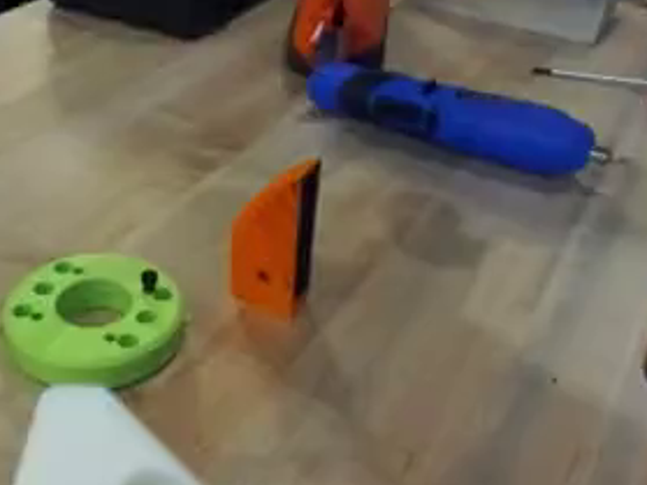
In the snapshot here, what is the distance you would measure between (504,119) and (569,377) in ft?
0.702

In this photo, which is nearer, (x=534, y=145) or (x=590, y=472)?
(x=590, y=472)

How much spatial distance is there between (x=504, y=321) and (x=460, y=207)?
0.116m

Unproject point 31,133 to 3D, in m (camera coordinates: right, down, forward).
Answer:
(-0.207, -0.077, 0.590)

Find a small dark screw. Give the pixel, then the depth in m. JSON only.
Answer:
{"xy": [147, 286], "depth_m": 0.419}

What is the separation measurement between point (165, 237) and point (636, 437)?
0.275 metres

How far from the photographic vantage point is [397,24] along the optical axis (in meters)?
0.828

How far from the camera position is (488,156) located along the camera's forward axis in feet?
1.963

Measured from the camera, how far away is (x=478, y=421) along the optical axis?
15.69 inches

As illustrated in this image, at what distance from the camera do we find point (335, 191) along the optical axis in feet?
1.844

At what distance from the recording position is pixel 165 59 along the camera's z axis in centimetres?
71.7

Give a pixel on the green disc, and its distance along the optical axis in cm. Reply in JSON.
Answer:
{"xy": [96, 316], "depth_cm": 43.1}

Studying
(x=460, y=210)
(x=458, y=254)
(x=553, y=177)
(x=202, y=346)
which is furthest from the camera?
(x=553, y=177)

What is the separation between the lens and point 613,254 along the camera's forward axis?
0.527 m

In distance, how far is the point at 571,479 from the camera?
374 mm

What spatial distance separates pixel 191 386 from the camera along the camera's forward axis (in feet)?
1.308

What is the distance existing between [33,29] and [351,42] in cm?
29.1

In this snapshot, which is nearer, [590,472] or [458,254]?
[590,472]

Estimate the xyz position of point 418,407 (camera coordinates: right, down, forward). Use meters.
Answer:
(0.045, 0.079, 0.402)
